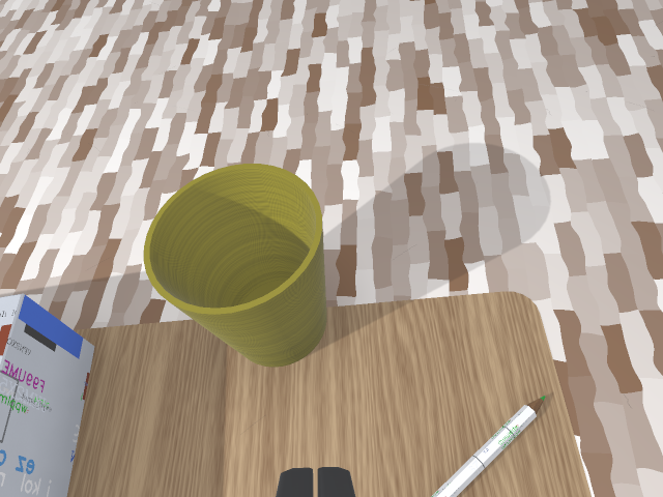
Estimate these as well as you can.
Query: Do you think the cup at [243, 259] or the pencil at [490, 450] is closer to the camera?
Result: the pencil
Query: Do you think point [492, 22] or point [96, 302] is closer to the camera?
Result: point [96, 302]
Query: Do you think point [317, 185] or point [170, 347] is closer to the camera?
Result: point [170, 347]
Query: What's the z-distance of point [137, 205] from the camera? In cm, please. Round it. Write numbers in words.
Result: thirty-nine centimetres
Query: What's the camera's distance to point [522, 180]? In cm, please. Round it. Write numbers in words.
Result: thirty-five centimetres
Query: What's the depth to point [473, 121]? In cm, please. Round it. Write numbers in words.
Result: thirty-nine centimetres
